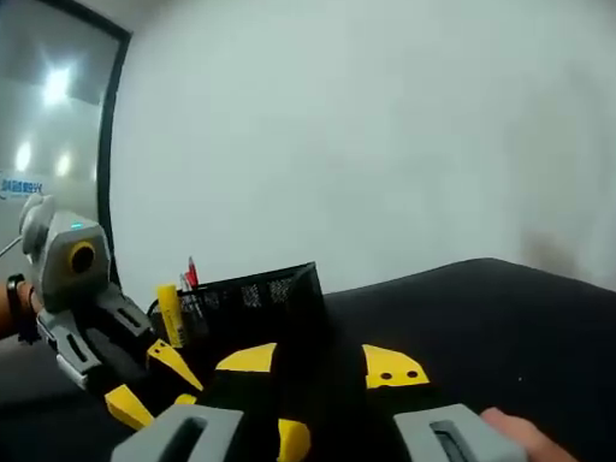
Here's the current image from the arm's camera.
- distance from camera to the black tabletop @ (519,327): 0.164 meters
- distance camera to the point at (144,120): 0.791 meters
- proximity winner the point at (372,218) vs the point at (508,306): The point at (508,306)
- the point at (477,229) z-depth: 0.509 meters
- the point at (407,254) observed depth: 0.557 meters
